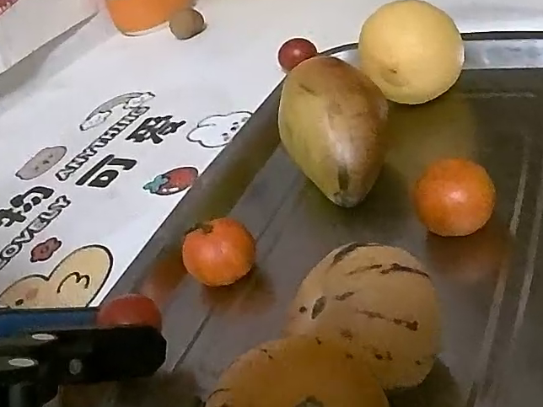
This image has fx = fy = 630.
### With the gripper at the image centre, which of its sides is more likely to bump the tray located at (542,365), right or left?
right

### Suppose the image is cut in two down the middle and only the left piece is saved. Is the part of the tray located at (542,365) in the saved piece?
no

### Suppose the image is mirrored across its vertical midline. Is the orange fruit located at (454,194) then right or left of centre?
left

